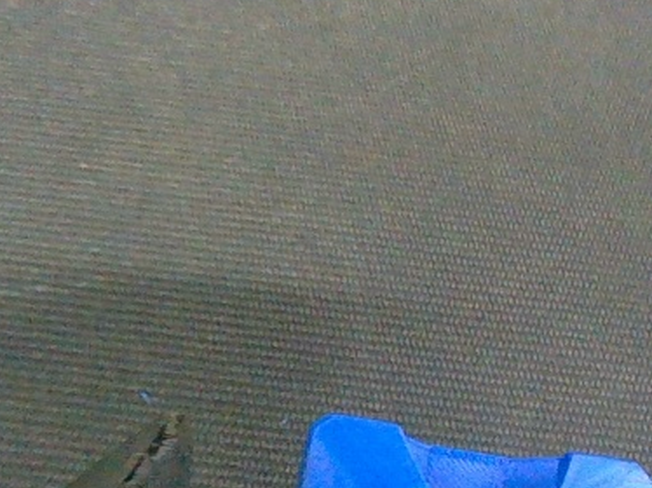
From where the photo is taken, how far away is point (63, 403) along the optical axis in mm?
193

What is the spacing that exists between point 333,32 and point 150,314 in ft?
0.39

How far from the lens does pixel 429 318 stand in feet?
0.65

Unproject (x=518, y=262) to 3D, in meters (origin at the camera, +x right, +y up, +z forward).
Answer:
(0.058, -0.006, 0.204)

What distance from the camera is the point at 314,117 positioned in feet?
0.76

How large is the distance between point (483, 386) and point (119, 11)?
0.596 ft

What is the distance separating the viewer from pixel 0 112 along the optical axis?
0.780 ft

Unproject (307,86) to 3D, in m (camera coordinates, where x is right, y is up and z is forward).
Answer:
(-0.006, 0.053, 0.238)

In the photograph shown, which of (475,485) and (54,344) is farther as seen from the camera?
(54,344)

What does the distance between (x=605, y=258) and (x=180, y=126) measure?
0.14 m

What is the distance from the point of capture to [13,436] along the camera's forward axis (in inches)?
7.49

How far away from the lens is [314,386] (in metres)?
0.19

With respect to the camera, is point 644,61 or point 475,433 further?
point 644,61

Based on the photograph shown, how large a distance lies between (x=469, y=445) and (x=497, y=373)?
21mm

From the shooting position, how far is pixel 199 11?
256 mm

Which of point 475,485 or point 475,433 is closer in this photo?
point 475,485

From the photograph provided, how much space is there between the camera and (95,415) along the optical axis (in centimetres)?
19.1

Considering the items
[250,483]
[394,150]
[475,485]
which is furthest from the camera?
[394,150]

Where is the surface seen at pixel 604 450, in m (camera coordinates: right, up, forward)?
(0.074, -0.055, 0.179)

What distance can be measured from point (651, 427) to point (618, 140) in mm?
96

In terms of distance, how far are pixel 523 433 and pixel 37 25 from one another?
21.1 centimetres

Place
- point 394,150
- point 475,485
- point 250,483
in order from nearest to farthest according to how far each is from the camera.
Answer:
1. point 475,485
2. point 250,483
3. point 394,150

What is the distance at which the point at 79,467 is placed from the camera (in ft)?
0.61
